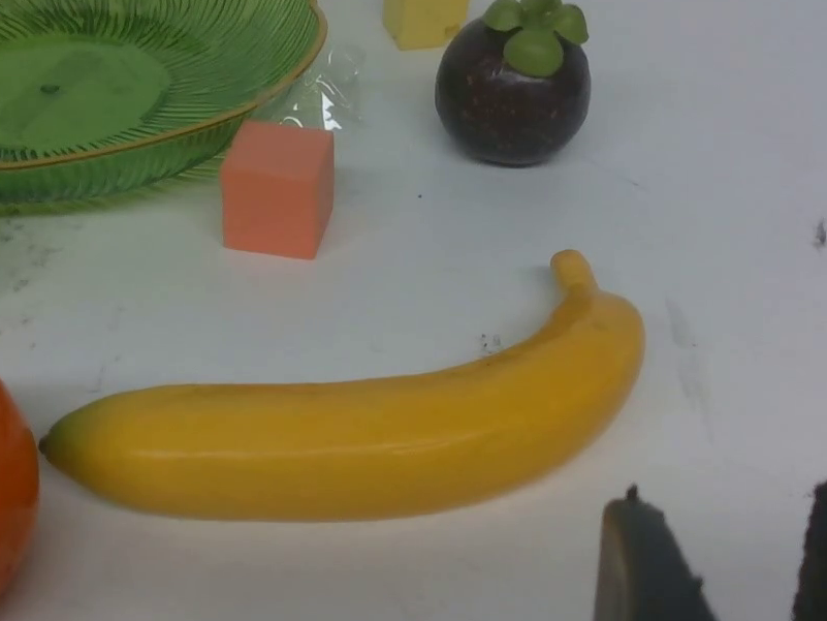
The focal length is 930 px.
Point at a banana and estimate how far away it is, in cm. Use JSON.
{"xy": [350, 438], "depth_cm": 25.5}
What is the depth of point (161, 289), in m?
0.343
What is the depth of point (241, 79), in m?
0.438
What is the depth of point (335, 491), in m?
0.256
